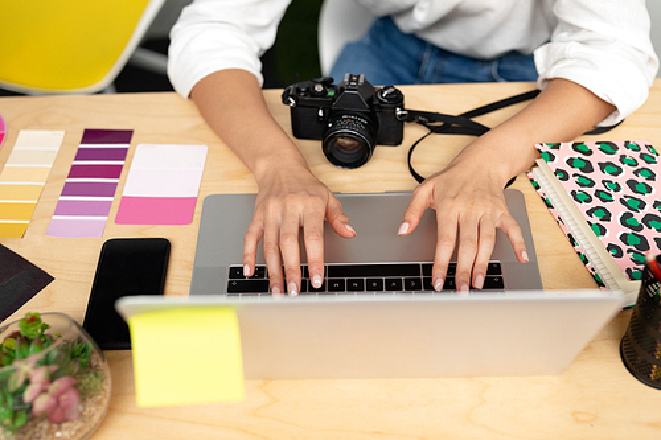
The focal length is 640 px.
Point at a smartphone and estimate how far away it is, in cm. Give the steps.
Location: (123, 282)
Edges: (95, 340), (147, 238)
Apparent span = √((147 - 95)² + (340 - 238)²) = 114 px
Real span ≈ 11.1 cm
Distance = focal length · real span / apparent span = 640 · 11.1 / 114 = 62.3 cm
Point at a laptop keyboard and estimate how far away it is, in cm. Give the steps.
Location: (362, 280)
Edges: (228, 283), (500, 275)
Apparent span = √((500 - 228)² + (283 - 275)²) = 272 px
Real span ≈ 25.4 cm
Distance = focal length · real span / apparent span = 640 · 25.4 / 272 = 59.8 cm
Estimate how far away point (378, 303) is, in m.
0.437
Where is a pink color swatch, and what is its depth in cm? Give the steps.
Location: (161, 185)
Edges: (127, 223), (198, 146)
Apparent span = √((198 - 127)² + (223 - 146)²) = 105 px
Real span ≈ 11.6 cm
Distance = focal length · real span / apparent span = 640 · 11.6 / 105 = 70.7 cm
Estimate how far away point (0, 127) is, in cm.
76.3
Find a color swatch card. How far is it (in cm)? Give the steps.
Location: (90, 184)
Edges: (69, 237), (114, 130)
Apparent span = √((114 - 69)² + (237 - 130)²) = 116 px
Real span ≈ 12.8 cm
Distance = focal length · real span / apparent span = 640 · 12.8 / 116 = 70.6 cm
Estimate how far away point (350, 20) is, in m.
0.972
